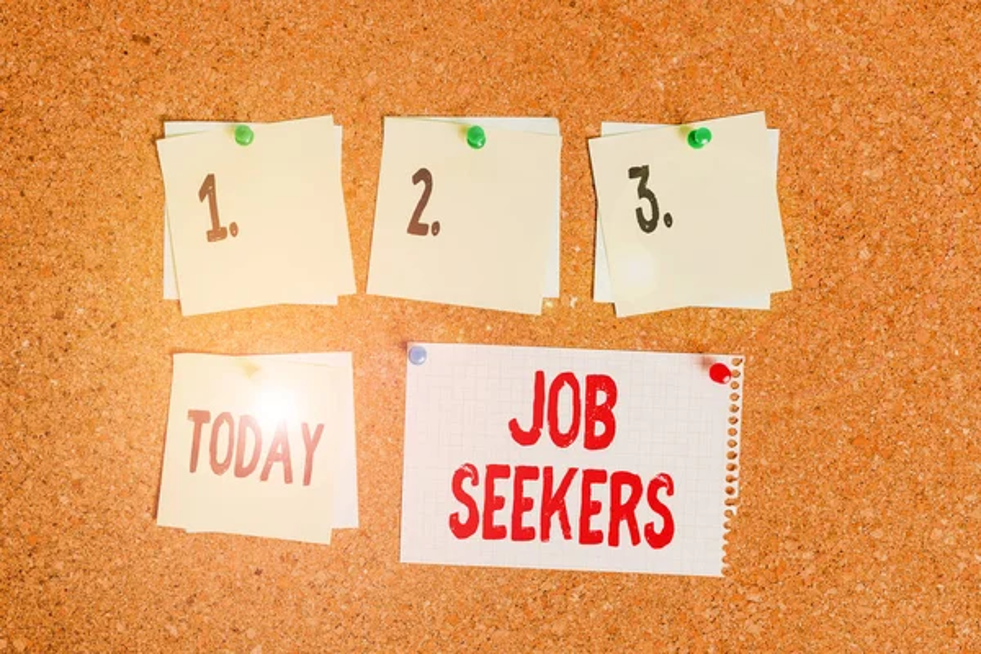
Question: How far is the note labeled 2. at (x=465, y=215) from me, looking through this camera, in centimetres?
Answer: 41.5

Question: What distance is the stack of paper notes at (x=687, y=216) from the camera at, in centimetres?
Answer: 41.8

